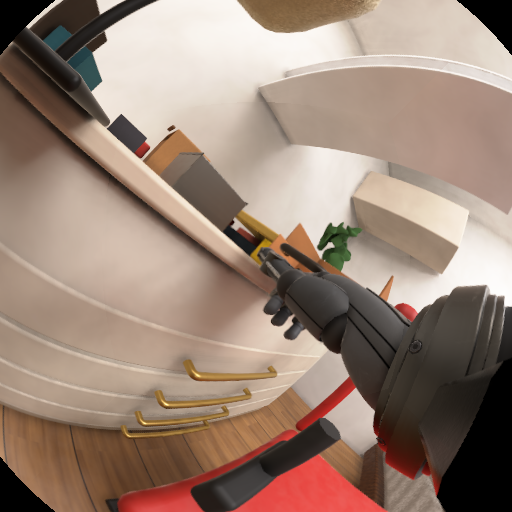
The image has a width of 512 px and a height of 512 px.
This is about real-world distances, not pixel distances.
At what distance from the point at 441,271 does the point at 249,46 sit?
2.466m

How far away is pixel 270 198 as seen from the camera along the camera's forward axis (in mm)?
1278

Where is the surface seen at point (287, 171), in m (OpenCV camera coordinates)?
(0.215, -0.578, 1.244)

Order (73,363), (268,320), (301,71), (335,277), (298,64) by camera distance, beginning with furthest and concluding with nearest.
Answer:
1. (298,64)
2. (301,71)
3. (268,320)
4. (73,363)
5. (335,277)

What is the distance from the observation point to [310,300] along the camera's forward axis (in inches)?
3.25

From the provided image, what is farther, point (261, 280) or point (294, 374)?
point (294, 374)

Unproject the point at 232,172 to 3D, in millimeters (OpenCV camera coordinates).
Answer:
(-133, -473, 1036)

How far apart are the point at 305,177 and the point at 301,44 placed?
1053mm

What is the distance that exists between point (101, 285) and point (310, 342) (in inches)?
31.42

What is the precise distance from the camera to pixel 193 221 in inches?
8.56

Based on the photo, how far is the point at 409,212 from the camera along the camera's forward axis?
1377 millimetres

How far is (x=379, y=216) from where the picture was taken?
169.3 cm

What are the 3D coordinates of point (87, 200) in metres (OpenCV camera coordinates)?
(-0.179, -0.059, 0.148)

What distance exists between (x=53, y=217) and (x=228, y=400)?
0.593 m

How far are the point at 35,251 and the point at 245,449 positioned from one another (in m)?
1.170

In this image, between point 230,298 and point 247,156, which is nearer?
point 230,298

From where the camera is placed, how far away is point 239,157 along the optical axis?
1011 mm

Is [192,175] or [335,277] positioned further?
[192,175]

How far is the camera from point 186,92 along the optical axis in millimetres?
667

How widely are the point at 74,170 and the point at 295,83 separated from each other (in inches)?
37.83

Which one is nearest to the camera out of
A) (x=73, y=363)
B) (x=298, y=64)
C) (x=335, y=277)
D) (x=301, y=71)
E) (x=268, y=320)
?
(x=335, y=277)

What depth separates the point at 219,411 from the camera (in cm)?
64.6

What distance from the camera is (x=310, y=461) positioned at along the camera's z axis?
0.291 m
